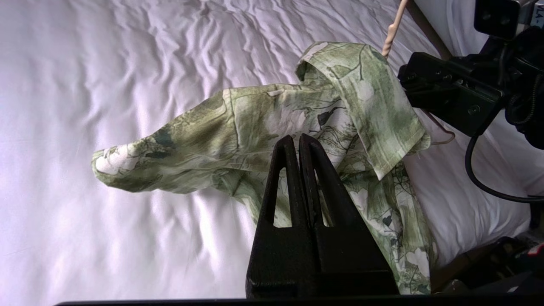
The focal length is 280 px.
How far back from the lens is the surface at [49, 252]?
Answer:
Depth: 34.7 cm.
what's the real distance the surface at [62, 258] to the surface at [87, 167]
Answer:
13.4 cm or so.
Checking: how far is the surface at [87, 167] from my camera right now?
Answer:
Close to 41.6 cm.
What's the length of the vector from the surface at [117, 264] to the surface at [49, 252]?
Answer:
Roughly 8.2 cm.
What's the range from the camera to the surface at [174, 242]?
Answer:
40.3 cm.
